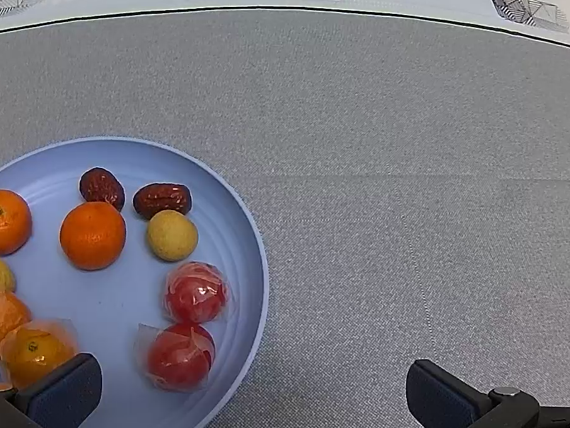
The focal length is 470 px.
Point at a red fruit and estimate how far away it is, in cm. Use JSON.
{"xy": [180, 358], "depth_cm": 20.2}
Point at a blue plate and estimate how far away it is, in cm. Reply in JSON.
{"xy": [137, 423], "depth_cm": 20.8}
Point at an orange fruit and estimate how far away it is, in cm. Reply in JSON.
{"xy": [92, 235], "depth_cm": 23.7}
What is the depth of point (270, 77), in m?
0.350
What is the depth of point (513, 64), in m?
0.389
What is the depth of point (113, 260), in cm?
24.9
